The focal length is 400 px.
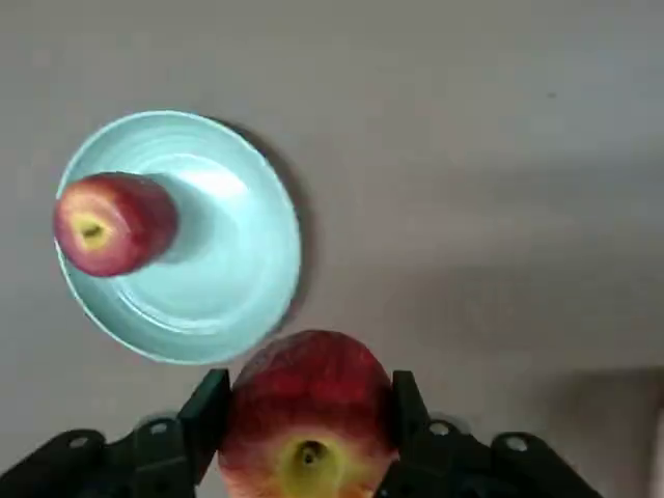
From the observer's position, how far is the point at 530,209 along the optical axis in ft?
0.96

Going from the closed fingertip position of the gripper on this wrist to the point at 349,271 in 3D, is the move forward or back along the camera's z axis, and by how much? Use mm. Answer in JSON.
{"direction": "forward", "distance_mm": 162}

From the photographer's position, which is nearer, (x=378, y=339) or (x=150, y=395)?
(x=378, y=339)

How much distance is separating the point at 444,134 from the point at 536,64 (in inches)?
2.97

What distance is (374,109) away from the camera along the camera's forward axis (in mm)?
292

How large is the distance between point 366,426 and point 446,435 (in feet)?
0.12

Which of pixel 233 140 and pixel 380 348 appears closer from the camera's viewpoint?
pixel 233 140

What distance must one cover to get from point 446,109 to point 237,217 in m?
0.17

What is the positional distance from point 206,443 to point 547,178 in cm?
27.9

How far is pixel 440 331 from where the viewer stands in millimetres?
320

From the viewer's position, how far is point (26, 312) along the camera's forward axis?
1.183 feet

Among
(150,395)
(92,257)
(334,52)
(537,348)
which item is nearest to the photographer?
(92,257)

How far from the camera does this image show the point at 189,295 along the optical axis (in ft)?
1.08

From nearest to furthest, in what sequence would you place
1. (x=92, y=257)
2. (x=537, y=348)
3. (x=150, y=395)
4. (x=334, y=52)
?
(x=92, y=257) → (x=334, y=52) → (x=537, y=348) → (x=150, y=395)

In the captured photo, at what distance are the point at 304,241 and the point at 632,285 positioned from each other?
0.25 meters

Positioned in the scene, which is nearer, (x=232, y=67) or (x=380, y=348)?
(x=232, y=67)

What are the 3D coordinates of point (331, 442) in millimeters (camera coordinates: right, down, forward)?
(-1, 61, 129)

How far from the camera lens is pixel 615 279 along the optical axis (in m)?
0.30

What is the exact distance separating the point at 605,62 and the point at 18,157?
45.2 cm

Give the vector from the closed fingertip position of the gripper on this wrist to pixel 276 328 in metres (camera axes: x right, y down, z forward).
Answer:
(-0.039, 0.010, 0.176)

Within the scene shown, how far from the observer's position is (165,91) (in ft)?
1.01

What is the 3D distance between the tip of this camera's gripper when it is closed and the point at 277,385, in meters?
0.03

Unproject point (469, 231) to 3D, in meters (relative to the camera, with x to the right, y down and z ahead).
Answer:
(0.102, -0.017, 0.302)

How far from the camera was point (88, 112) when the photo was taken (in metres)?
0.32

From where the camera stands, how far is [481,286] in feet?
1.01

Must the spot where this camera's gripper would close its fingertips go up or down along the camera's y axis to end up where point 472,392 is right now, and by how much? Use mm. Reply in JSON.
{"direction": "down", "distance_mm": 62}

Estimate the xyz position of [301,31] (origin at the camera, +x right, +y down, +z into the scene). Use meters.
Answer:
(-0.023, -0.160, 0.287)
